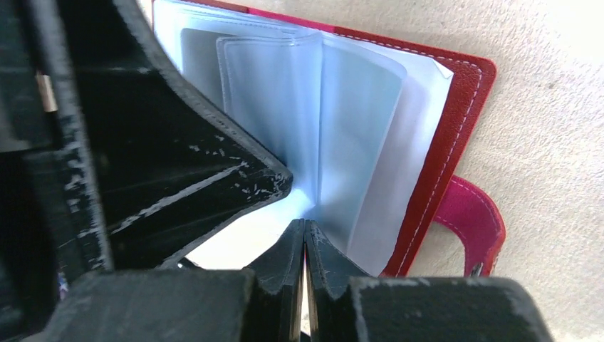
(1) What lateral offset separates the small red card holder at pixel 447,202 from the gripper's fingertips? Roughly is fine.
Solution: 6 centimeters to the right.
